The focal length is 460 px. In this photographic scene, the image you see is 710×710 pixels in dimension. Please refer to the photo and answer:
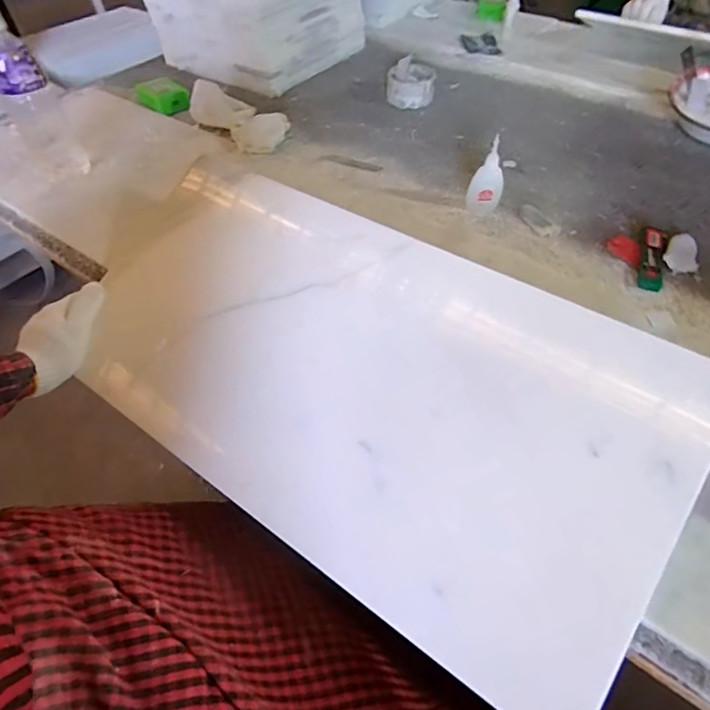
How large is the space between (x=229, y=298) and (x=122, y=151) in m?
0.440

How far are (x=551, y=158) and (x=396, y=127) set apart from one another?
255mm

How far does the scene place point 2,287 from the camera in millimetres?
1606

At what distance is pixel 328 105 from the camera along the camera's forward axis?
84.2 centimetres

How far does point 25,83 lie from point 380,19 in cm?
78.8

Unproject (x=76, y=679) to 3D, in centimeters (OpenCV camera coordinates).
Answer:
(-18.6, 21.7, 30.9)

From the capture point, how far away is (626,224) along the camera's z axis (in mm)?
617

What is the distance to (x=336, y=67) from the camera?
3.140 ft

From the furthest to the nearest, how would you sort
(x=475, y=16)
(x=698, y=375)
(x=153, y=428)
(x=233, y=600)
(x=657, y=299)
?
(x=475, y=16) → (x=657, y=299) → (x=153, y=428) → (x=233, y=600) → (x=698, y=375)

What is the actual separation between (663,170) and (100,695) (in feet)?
2.941

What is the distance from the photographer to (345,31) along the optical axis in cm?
93.3

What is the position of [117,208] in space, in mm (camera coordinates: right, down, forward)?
(-317, -196, 618)

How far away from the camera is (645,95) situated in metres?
0.832

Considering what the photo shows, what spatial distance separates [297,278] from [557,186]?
435 mm

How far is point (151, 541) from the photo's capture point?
1.385 feet

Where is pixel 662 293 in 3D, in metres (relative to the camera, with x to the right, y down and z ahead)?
(0.352, -0.070, 0.528)

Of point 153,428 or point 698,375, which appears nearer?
point 698,375

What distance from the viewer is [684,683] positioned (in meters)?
0.319

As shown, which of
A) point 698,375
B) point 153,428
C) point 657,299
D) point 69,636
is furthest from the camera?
point 657,299

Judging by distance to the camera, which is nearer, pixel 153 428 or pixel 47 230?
pixel 153 428

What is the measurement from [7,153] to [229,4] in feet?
1.415

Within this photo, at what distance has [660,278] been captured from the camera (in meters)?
0.535

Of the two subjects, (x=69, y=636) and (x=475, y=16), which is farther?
(x=475, y=16)
